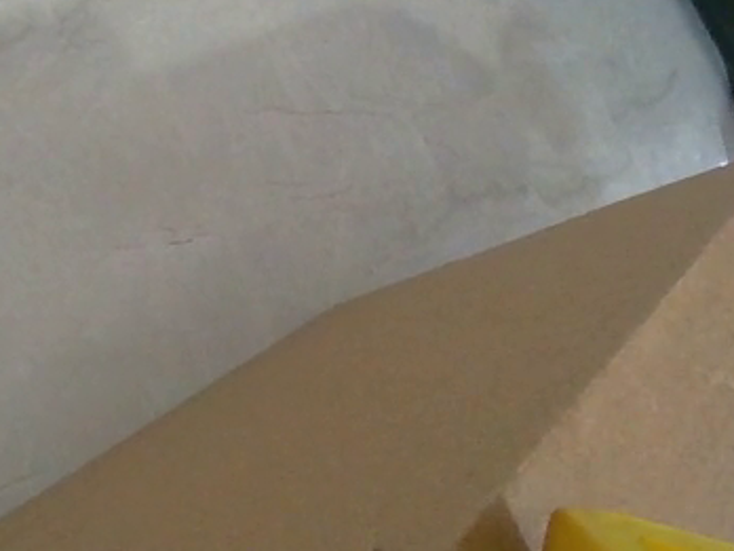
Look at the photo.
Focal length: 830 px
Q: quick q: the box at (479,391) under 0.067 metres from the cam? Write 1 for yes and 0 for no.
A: 0
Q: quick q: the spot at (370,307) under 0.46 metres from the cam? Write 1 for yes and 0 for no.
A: 1
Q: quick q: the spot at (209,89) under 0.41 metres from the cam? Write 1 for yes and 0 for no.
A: 1
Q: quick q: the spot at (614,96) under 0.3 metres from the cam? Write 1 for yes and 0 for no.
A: 0
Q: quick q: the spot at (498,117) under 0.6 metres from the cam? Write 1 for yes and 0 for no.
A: 1
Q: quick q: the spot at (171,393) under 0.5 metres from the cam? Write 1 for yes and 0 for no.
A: 1
